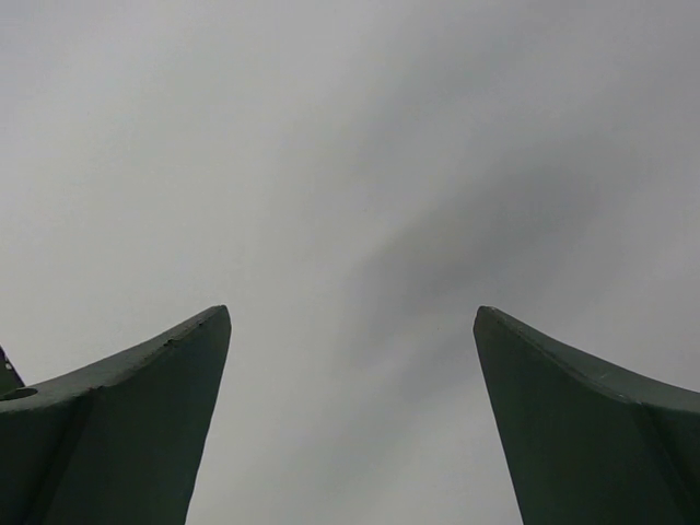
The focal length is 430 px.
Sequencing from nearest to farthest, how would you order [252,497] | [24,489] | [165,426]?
1. [24,489]
2. [165,426]
3. [252,497]

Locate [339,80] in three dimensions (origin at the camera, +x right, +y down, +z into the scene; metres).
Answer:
(-0.008, -0.116, 0.275)

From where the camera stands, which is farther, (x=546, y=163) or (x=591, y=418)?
(x=546, y=163)

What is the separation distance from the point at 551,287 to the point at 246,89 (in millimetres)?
235

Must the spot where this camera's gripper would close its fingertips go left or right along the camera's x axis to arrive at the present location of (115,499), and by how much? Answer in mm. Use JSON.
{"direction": "left", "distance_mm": 44}

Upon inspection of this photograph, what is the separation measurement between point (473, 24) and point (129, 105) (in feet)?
0.79

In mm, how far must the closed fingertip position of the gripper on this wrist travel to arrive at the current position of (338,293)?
132

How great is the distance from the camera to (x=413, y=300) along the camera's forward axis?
0.27 m

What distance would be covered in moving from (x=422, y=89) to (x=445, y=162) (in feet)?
0.16

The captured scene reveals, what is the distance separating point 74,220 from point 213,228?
11.7cm

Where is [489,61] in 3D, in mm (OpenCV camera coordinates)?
(83, -121, 257)

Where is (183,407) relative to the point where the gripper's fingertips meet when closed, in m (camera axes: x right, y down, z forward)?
(-0.043, 0.021, -0.040)

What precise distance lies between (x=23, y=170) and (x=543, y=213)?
1.246 ft

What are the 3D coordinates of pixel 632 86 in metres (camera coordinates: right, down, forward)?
(0.162, -0.100, 0.242)

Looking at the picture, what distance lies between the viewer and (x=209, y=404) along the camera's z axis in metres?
0.13

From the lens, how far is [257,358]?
0.29 m

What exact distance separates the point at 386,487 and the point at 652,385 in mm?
242

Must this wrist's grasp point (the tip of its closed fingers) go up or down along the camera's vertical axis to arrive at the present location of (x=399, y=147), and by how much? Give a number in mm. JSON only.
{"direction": "up", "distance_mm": 89}

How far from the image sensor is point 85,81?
1.026ft

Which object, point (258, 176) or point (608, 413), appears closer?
point (608, 413)

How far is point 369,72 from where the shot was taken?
27.1 centimetres

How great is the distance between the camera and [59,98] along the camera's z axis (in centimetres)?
31.8

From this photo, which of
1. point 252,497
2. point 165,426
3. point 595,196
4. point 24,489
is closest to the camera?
point 24,489

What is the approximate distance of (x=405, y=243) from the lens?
0.889ft

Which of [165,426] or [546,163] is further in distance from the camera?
[546,163]

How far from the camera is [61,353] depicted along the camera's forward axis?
0.33 meters

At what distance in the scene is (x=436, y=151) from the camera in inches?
10.43
